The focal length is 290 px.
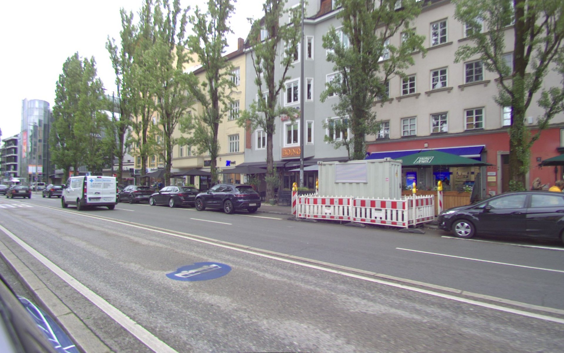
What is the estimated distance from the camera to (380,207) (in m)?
10.6

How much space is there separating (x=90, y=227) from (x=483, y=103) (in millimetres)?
21347

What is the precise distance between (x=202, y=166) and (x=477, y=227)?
3249 centimetres

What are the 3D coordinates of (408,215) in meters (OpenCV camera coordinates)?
(4.43, 1.32, 9.90)

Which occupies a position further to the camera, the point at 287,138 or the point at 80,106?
the point at 80,106

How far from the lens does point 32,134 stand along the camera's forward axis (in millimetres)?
76666

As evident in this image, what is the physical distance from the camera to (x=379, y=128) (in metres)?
16.7

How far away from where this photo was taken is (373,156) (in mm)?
21794

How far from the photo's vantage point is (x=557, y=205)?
8596 millimetres

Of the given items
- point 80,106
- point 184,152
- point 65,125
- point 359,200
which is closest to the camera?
point 359,200

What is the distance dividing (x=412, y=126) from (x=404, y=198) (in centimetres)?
1077

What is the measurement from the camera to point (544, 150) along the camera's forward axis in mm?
16102

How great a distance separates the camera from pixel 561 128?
15720mm

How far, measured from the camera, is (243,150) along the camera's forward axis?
106ft

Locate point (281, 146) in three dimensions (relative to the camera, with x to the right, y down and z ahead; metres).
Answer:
(0.41, -2.66, 27.64)

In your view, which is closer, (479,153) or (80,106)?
(479,153)

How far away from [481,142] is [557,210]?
39.5ft

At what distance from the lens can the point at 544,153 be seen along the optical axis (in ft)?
52.9

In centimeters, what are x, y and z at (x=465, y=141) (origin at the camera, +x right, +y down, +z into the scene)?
(1193, -207, 1861)

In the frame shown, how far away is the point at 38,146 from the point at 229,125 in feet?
237

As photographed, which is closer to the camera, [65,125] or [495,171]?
[495,171]

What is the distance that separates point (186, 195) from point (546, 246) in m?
17.6

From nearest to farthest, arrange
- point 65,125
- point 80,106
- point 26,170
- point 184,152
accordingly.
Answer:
point 184,152, point 80,106, point 65,125, point 26,170
